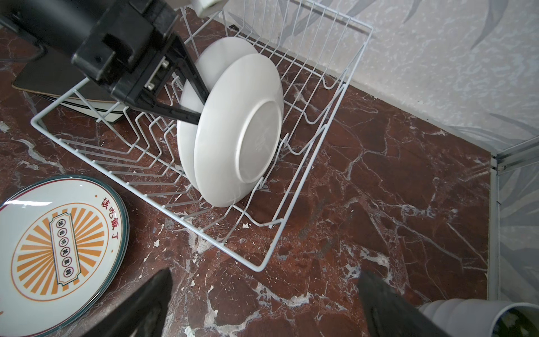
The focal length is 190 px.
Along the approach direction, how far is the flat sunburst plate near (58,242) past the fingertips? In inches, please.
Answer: 5.8
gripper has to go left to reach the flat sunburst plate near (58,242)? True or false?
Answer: true
